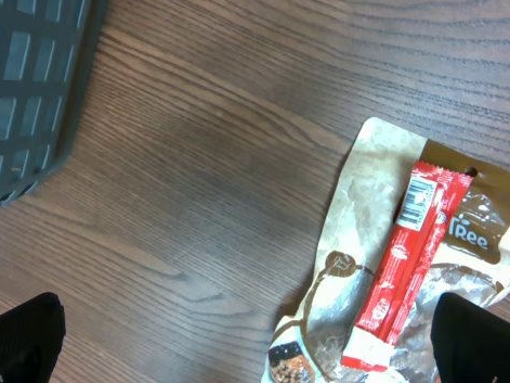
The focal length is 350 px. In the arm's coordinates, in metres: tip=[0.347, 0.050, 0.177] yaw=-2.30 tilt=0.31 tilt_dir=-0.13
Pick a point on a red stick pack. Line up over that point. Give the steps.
Red stick pack: pixel (439, 186)
Going straight down, the gripper lands at: (283, 186)
Offset right in the image ≈ 0.097 m
Offset up in the image ≈ 0.012 m
Image right, in the arm's axes = (cos(yaw), sin(yaw)) = (cos(-2.30), sin(-2.30)) = (-0.666, -0.746)
Image up, in the arm's axes = (-sin(yaw), cos(yaw)) = (0.746, -0.666)
Move = offset right · image right + offset up · image up = 0.097 · (-0.666, -0.746) + 0.012 · (0.746, -0.666) = (-0.056, -0.080) m
Goal = tip + move = (0.347, 0.050) + (-0.056, -0.080) = (0.291, -0.030) m
Length of the move = √((-0.056)² + (-0.080)²) = 0.098 m
Lined up before the move (within 0.02 m)? 0.098 ≥ 0.02, so no
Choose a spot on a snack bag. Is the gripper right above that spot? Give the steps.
Snack bag: pixel (508, 226)
Going straight down, the gripper lands at: (283, 186)
Offset right in the image ≈ 0.149 m
Offset up in the image ≈ -0.016 m
Image right, in the arm's axes = (cos(yaw), sin(yaw)) = (cos(-2.30), sin(-2.30)) = (-0.666, -0.746)
Image up, in the arm's axes = (-sin(yaw), cos(yaw)) = (0.746, -0.666)
Move = offset right · image right + offset up · image up = 0.149 · (-0.666, -0.746) + (-0.016) · (0.746, -0.666) = (-0.111, -0.100) m
Goal = tip + move = (0.347, 0.050) + (-0.111, -0.100) = (0.236, -0.050) m
Length of the move = √((-0.111)² + (-0.100)²) = 0.149 m
Lined up (within 0.02 m)? 0.149 ≥ 0.02, so no
